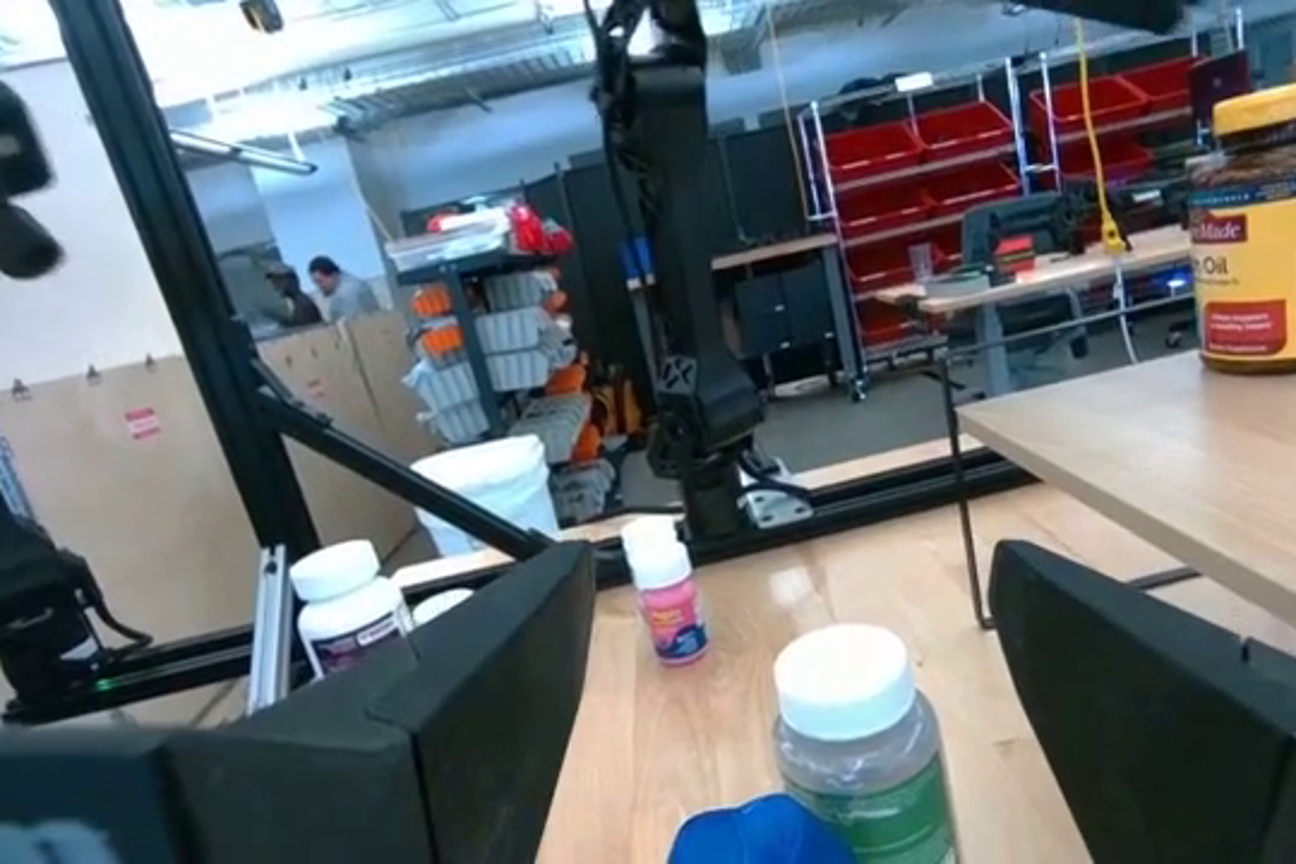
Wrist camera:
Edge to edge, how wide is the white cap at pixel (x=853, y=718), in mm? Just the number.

50

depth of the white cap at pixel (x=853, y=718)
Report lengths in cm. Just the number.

26.7

